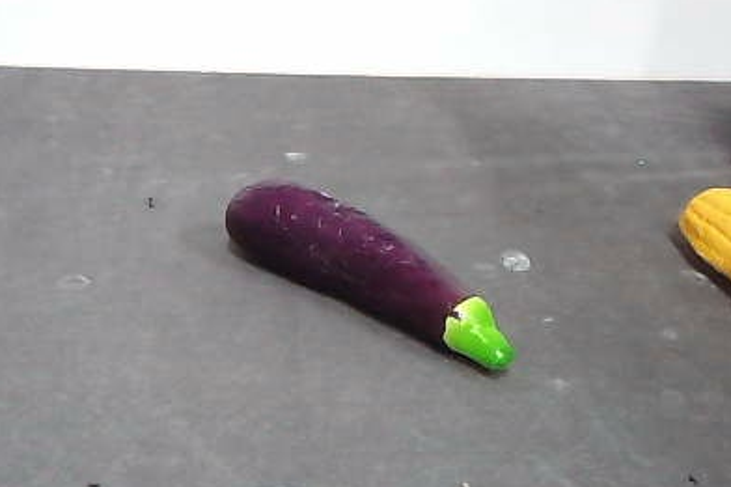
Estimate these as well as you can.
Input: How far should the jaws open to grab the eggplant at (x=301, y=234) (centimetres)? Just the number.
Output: 3.9
